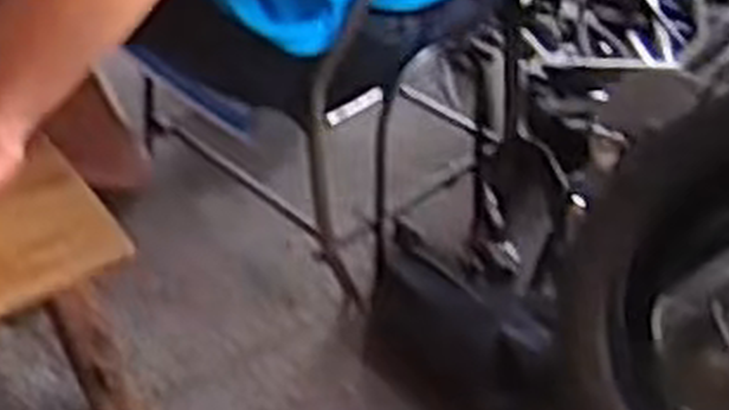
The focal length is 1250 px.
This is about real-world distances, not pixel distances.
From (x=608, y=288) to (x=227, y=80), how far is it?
1.192 feet

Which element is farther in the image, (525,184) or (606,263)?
(525,184)

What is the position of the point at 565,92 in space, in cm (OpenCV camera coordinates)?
(21.8, -12.2, 136.3)

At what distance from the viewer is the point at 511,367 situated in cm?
106.0

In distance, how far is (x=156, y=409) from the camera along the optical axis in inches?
41.94

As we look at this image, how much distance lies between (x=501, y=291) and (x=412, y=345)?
0.134 meters

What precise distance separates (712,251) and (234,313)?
457mm

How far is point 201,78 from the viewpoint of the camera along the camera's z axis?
42.62 inches

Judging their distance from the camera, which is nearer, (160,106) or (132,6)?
(132,6)

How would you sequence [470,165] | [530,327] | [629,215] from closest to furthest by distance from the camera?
1. [629,215]
2. [530,327]
3. [470,165]

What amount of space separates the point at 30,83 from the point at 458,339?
433 mm

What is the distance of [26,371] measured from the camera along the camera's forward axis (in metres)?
1.085

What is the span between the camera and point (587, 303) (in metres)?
1.019

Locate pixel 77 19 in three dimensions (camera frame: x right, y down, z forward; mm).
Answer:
(-184, -118, 803)

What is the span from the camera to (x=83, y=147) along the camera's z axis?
1240mm

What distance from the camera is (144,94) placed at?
4.164 ft

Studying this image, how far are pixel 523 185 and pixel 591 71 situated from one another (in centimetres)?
14.3

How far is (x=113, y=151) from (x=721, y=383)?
630 mm

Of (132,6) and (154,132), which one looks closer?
(132,6)

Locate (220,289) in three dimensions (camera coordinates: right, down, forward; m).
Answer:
(-0.136, 0.080, 1.179)

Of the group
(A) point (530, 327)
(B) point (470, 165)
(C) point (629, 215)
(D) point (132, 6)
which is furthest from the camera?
(B) point (470, 165)

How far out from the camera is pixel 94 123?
1.243m

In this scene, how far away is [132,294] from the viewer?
46.01 inches
